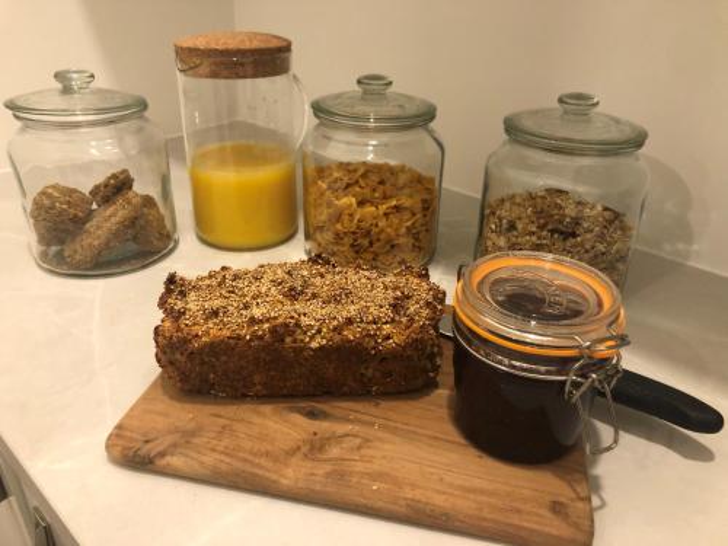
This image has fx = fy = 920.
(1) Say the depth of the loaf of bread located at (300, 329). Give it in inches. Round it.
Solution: It's roughly 25 inches from the lens.
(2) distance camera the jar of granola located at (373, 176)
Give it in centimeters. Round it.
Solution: Looks like 79 centimeters.
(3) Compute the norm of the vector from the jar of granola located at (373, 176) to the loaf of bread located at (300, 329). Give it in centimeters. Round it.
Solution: roughly 20 centimeters
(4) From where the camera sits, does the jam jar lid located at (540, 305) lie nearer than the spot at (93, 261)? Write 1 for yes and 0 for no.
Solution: 1
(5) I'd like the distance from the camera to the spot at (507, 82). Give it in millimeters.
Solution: I'd say 876 millimeters.
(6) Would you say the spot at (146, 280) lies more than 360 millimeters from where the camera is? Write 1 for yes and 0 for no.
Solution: 1
